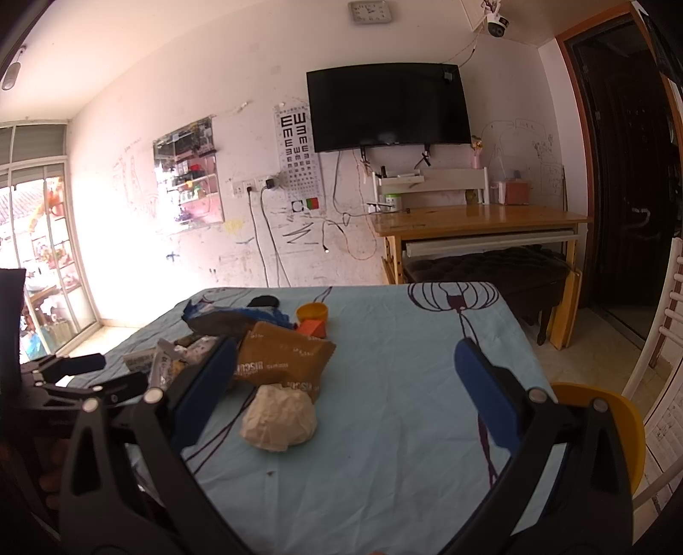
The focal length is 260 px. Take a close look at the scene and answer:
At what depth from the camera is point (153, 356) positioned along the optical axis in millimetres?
242

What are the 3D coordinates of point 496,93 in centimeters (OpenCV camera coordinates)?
(102.6, -120.0, 127.2)

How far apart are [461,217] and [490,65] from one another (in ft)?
4.23

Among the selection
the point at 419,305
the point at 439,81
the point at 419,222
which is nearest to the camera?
the point at 419,305

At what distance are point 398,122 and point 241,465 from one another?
5.339ft

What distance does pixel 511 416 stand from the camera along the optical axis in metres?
0.06

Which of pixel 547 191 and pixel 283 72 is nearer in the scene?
pixel 283 72

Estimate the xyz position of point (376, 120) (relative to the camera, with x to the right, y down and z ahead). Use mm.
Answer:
(181, -872, 1363)

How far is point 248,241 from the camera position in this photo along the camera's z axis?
167.7 centimetres

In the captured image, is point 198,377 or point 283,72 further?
point 283,72

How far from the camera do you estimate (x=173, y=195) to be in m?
1.61

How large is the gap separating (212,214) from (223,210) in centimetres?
9.5

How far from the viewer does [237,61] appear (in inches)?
50.46

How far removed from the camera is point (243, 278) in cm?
175.3

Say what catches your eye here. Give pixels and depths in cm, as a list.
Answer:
- brown biscuit bag (283,363): 21.1 cm
- crumpled white paper ball (279,417): 15.4 cm

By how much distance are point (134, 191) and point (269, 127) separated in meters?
1.32

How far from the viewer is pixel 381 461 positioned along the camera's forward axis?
140 millimetres

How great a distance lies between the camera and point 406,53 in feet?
4.05
